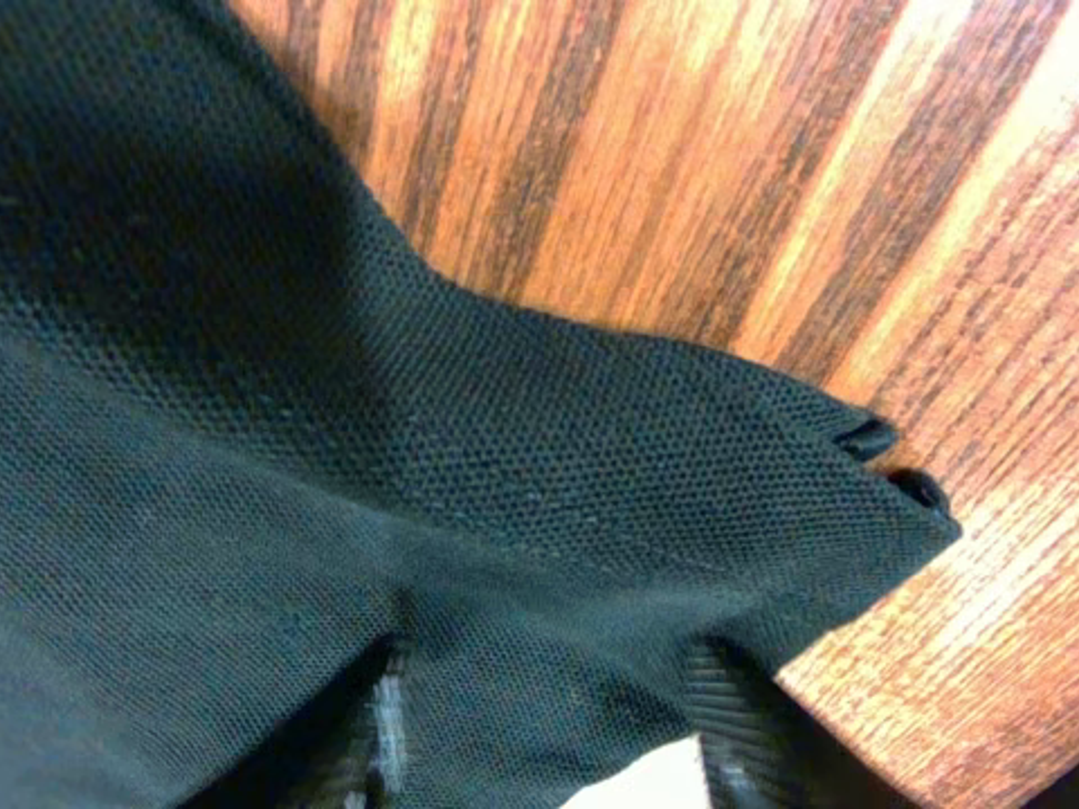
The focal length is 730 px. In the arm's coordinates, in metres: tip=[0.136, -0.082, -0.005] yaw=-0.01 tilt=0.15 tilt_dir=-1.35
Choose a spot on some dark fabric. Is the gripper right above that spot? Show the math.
Dark fabric: pixel (210, 434)
Spot straight below the gripper: (552, 628)
Error right in the picture ≈ -0.034 m
Error up in the picture ≈ 0.039 m
Picture right, in the arm's axes = (cos(yaw), sin(yaw)) = (cos(-0.01), sin(-0.01)) = (1.000, -0.010)
Picture up, in the arm's axes = (-sin(yaw), cos(yaw)) = (0.010, 1.000)
Move = error right × picture right + error up × picture up = -0.034 × (1.000, -0.010) + 0.039 × (0.010, 1.000) = (-0.034, 0.039) m
Goal = tip + move = (0.136, -0.082) + (-0.034, 0.039) = (0.102, -0.043) m
Length of the move = √((-0.034)² + 0.039²) = 0.052 m
Lined up (within 0.02 m)? 0.052 ≥ 0.02, so no
